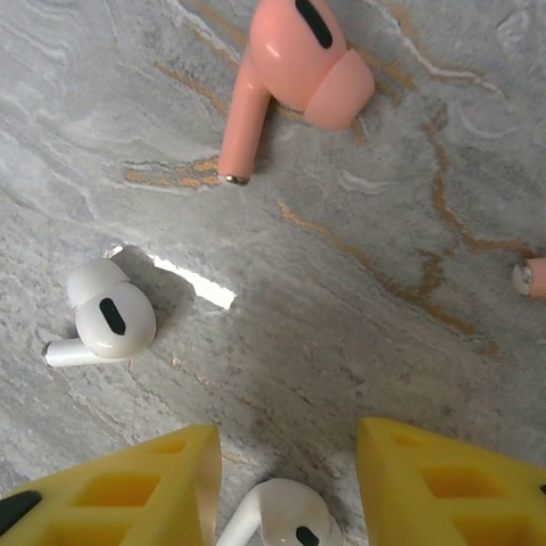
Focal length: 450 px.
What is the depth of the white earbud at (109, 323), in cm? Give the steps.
Actual size ≈ 1.6 cm
Opposite edges: (75, 311), (152, 338)
Size in pixels = √((152 - 75)² + (338 - 311)²) = 82 px
Depth = focal length · actual size / size in pixels = 450 · 1.6 / 82 = 8.8 cm
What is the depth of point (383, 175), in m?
0.078
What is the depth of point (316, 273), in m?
0.086
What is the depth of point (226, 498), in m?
0.109
